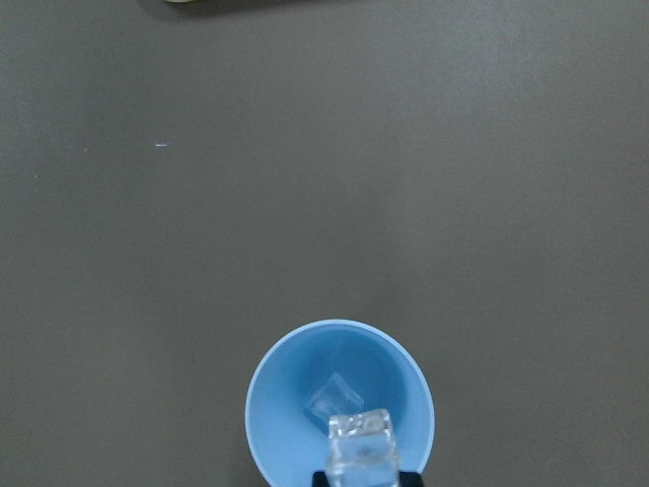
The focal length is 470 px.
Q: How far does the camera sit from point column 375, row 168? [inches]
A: around 11.2 inches
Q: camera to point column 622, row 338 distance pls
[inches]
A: around 10.1 inches
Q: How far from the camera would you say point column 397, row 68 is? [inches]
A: around 11.5 inches
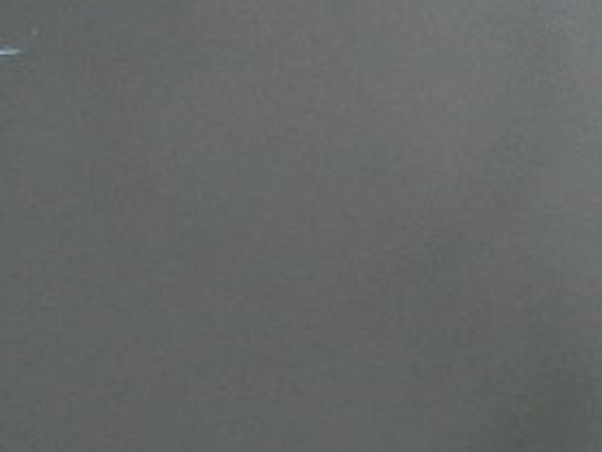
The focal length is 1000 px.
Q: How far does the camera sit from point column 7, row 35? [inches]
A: around 11.0 inches
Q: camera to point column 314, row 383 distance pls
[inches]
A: around 9.8 inches
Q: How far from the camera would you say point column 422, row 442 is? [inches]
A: around 9.6 inches
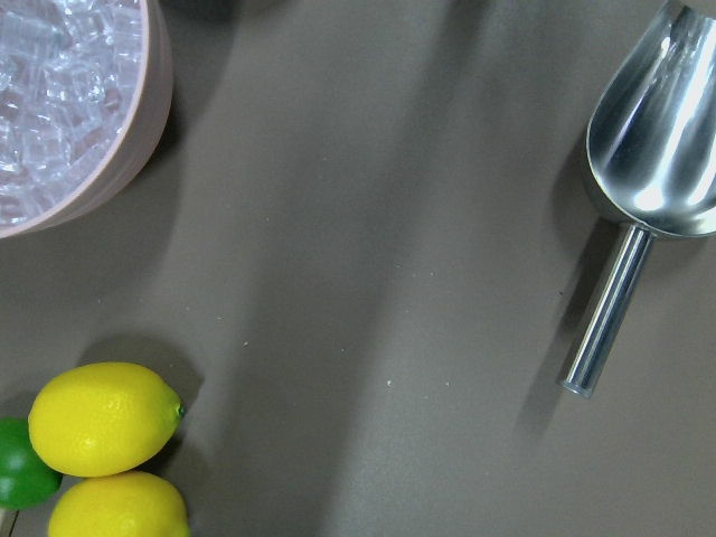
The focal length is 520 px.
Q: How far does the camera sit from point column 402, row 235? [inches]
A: around 13.1 inches
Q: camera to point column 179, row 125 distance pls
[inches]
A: around 13.7 inches
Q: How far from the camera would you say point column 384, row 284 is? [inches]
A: around 13.2 inches
